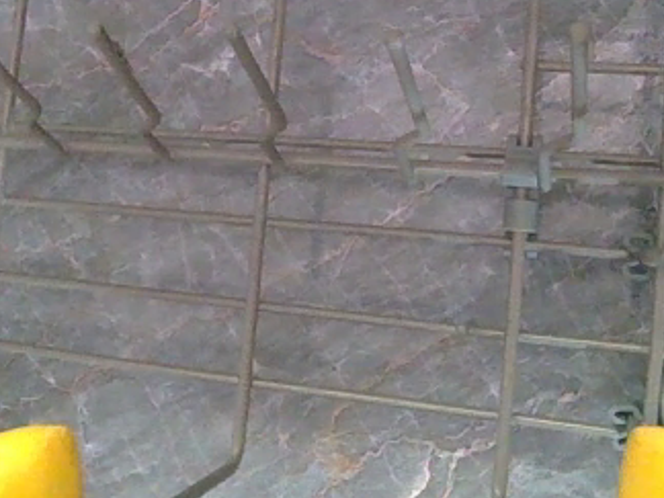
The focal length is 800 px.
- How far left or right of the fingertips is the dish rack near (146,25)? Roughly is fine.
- From here, 9 centimetres to the left.
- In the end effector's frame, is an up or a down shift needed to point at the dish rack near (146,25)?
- Go down.
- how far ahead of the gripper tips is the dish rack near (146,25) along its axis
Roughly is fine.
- About 26 centimetres.
